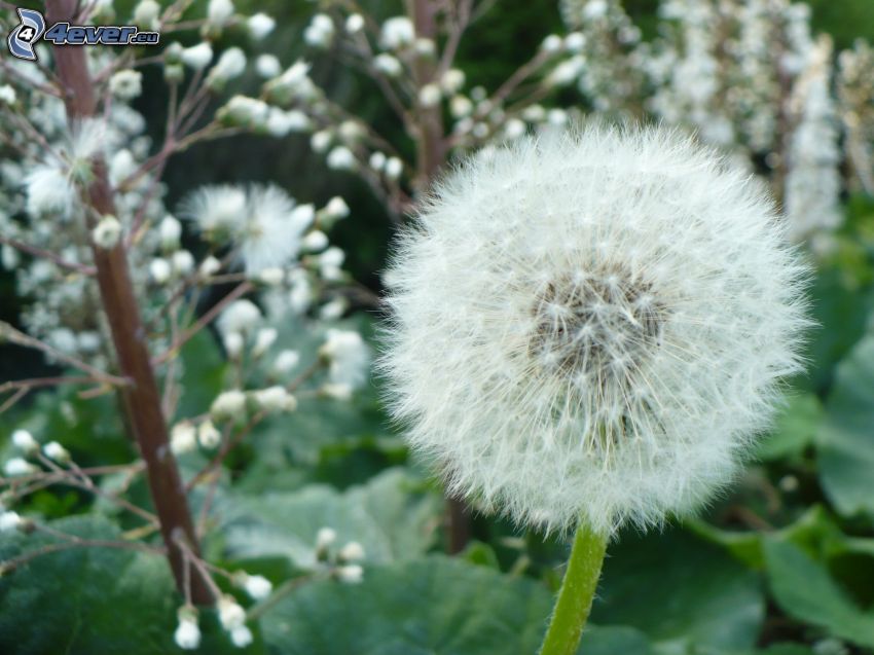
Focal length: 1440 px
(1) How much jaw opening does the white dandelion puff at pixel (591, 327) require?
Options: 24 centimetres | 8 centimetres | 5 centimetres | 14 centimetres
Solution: 5 centimetres
